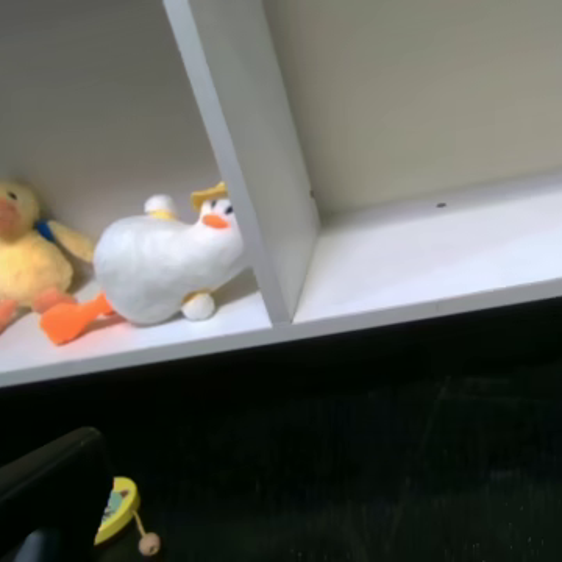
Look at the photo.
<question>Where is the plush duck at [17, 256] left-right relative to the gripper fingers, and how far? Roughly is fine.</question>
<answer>Left: 28 centimetres</answer>
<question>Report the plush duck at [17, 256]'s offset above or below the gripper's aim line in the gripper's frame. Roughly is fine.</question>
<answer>Down: 10 centimetres</answer>
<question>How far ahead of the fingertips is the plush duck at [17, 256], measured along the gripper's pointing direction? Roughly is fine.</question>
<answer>30 centimetres</answer>
